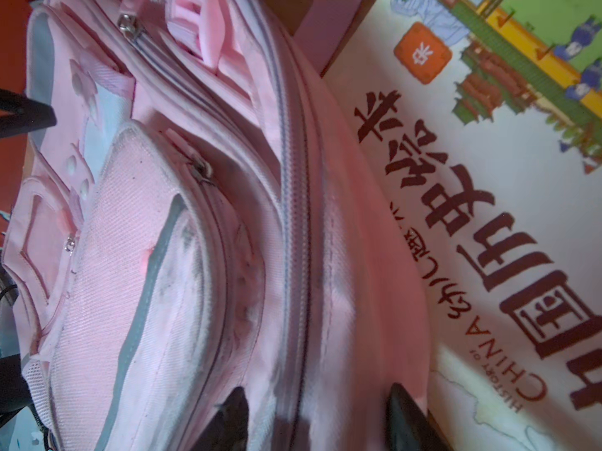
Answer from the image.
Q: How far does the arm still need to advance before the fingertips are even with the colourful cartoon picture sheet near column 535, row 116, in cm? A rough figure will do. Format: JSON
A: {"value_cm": 4}
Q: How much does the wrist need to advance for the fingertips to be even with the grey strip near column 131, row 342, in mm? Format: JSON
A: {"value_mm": 41}
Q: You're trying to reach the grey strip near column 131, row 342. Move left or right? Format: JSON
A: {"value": "left"}
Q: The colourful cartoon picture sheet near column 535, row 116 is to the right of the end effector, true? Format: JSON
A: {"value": true}
